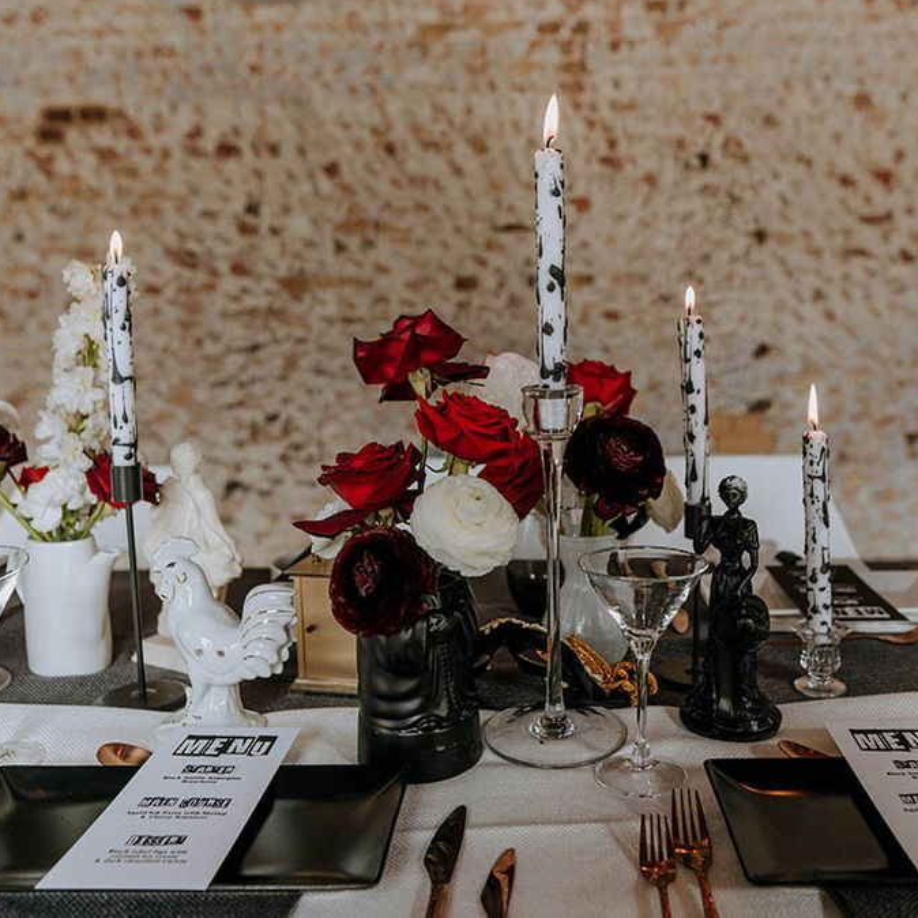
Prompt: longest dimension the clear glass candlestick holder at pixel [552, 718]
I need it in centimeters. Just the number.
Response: 28.3

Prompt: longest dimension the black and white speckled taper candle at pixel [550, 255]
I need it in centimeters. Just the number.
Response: 21.0

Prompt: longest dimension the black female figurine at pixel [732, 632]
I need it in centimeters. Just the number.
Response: 19.9

